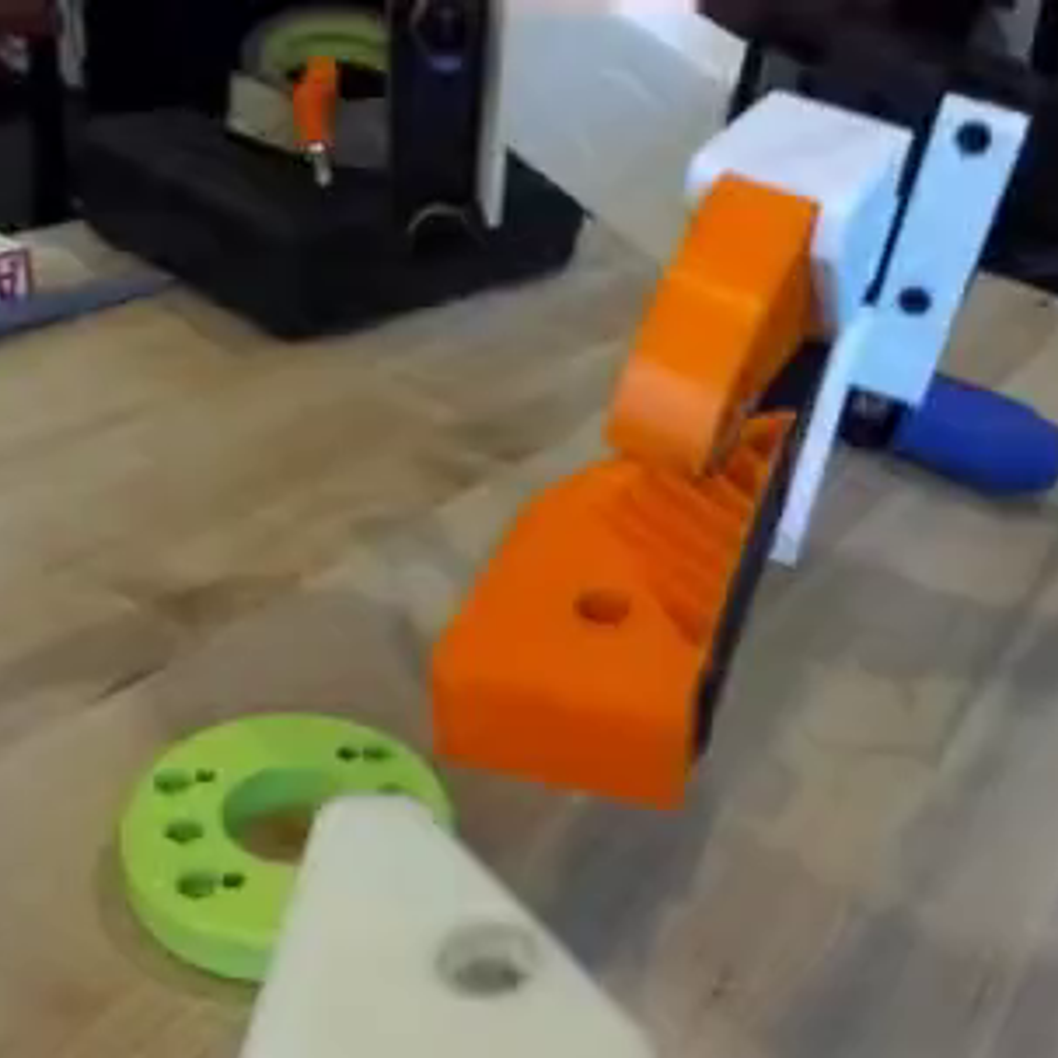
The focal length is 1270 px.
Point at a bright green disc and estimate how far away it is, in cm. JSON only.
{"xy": [242, 783], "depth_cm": 35.7}
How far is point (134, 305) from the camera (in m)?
0.624
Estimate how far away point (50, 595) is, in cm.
43.5
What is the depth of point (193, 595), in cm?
45.1
